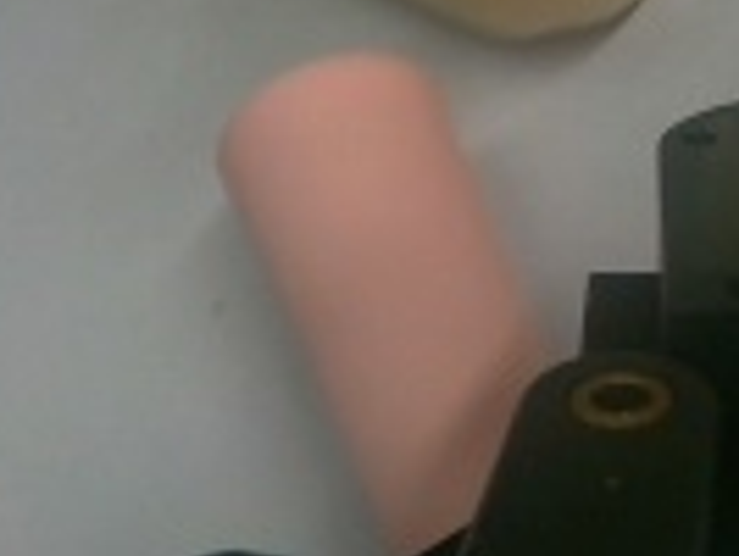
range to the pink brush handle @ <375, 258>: 146 mm.
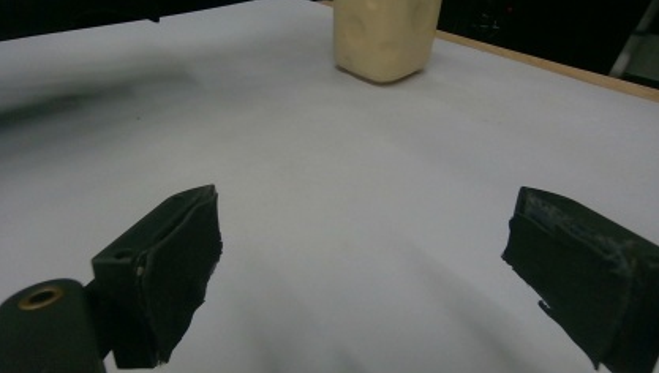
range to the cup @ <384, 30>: 303 mm.
